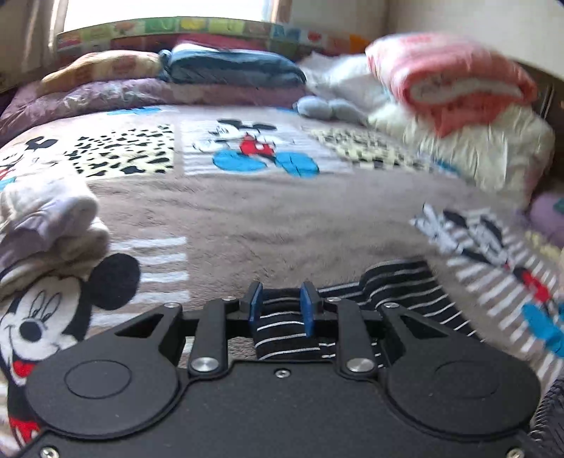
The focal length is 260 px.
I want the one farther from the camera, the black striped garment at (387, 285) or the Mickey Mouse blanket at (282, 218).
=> the Mickey Mouse blanket
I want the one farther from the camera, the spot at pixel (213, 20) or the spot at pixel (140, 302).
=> the spot at pixel (213, 20)
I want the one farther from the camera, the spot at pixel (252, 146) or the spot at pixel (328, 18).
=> the spot at pixel (328, 18)
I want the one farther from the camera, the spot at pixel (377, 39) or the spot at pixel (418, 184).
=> the spot at pixel (377, 39)
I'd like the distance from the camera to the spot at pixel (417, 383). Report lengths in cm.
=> 4.9 cm
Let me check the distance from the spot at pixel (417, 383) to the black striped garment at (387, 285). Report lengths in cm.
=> 16.5 cm
